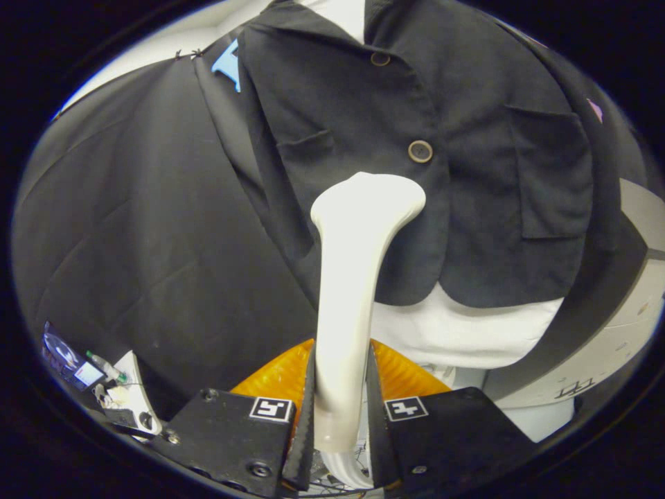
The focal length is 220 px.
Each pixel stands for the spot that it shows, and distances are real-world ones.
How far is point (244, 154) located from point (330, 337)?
765 millimetres

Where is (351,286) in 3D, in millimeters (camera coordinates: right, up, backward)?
(11, -24, -125)

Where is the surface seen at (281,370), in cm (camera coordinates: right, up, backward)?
(-2.8, -7.3, -9.9)

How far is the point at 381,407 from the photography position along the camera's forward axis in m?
0.062

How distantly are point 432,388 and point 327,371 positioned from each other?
56mm

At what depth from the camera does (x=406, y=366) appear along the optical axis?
98 mm

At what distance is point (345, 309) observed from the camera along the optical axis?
12.0cm

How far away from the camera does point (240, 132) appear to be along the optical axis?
62.4 cm

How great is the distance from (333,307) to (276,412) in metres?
0.074

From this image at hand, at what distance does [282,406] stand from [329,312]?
0.068 metres

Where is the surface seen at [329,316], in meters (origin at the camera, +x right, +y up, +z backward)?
(-0.002, -0.043, -0.121)

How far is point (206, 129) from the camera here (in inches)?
24.01

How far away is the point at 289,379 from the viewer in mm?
92

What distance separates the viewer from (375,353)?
113 mm

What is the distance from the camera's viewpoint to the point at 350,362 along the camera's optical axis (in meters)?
0.105

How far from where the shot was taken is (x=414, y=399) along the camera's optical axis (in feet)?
0.207
